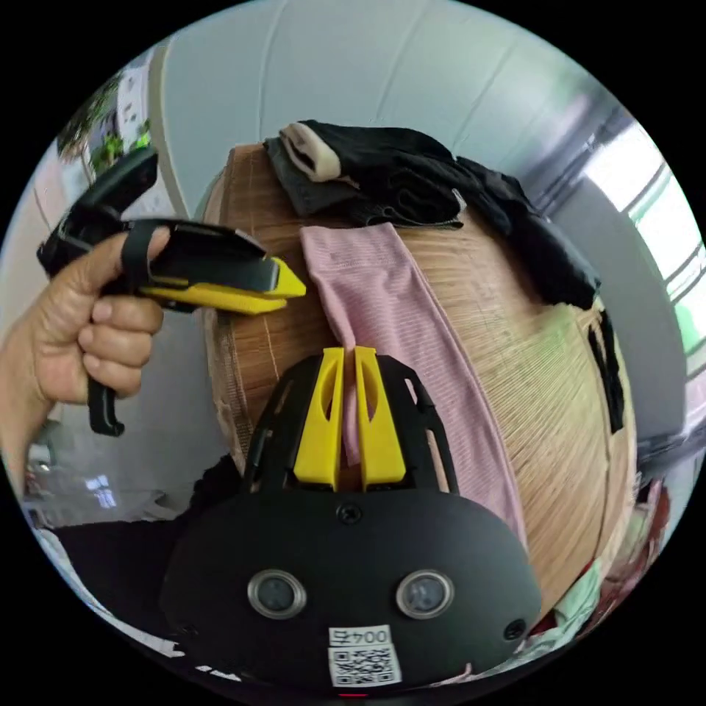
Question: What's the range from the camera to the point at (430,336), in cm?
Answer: About 18.7 centimetres.

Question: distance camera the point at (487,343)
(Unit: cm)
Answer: About 22.3 centimetres.

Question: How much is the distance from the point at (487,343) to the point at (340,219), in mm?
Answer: About 250 millimetres.

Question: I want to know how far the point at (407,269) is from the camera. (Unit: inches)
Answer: About 8.1 inches.

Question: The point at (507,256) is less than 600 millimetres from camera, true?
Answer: Yes.

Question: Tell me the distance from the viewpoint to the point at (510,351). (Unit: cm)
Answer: About 23.6 centimetres.

